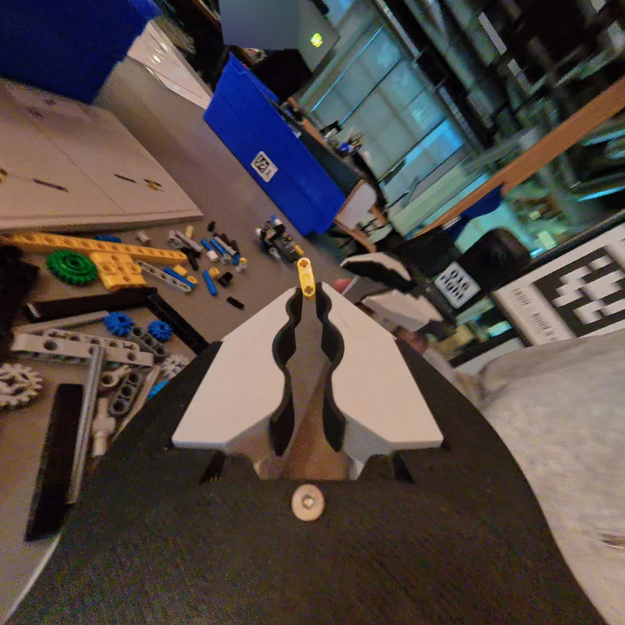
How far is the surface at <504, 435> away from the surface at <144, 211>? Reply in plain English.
The distance is about 348 mm.
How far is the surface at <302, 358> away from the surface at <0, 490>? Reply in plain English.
The distance is about 208 mm.
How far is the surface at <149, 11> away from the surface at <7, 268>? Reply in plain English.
The distance is about 233 mm.
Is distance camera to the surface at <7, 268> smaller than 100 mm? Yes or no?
no
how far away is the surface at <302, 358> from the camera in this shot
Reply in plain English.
The surface at <302, 358> sits about 277 mm away.
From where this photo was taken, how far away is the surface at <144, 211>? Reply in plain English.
Roughly 219 mm from the viewpoint.
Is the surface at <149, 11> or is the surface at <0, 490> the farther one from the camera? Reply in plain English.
That's the surface at <149, 11>.
